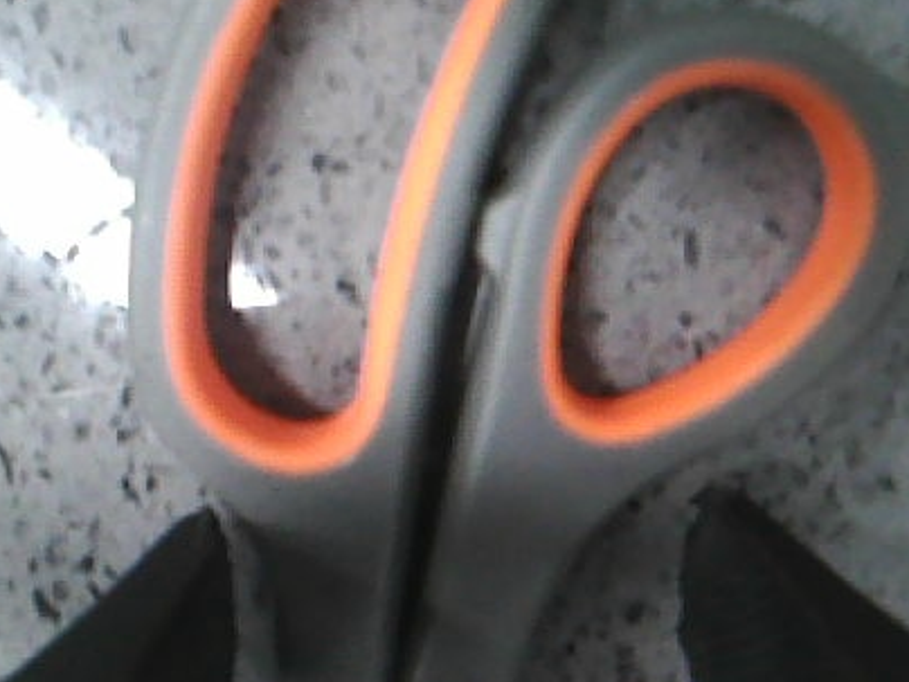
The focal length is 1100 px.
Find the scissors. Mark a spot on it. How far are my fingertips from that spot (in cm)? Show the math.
Where the fingertips would meet: at (473, 586), depth ≈ 11.7 cm
Scissors: at (410, 563), depth ≈ 12.2 cm
Forward = object depth − fingertip depth = 12.2 − 11.7 = 0.5 cm
Right of the fingertips ≈ -0.7 cm
Down from the fingertips ≈ -0.1 cm
Distance = √(forward² + right² + down²) = √(0.5² + (-0.7)² + (-0.1)²) = 0.9 cm
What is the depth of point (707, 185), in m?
0.12
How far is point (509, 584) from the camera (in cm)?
12.1
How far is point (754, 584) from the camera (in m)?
0.09
